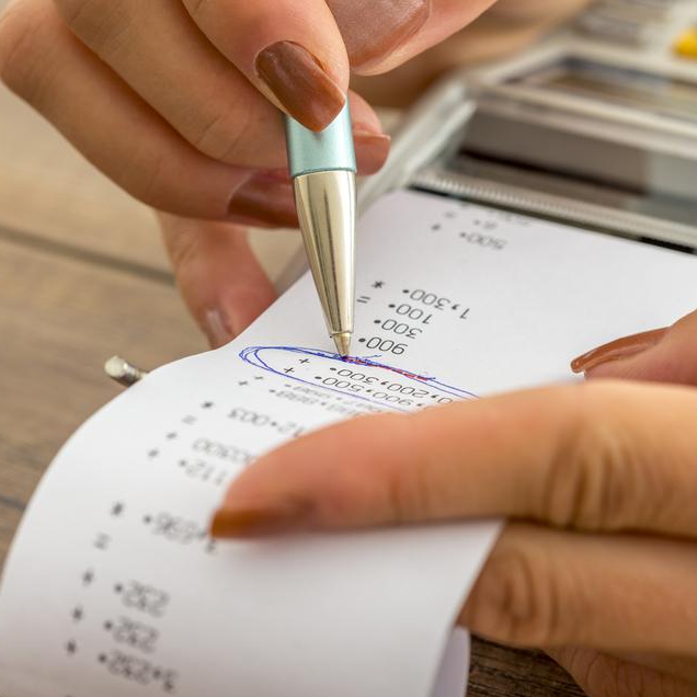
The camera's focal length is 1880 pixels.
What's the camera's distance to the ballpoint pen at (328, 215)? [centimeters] about 25.9 centimeters
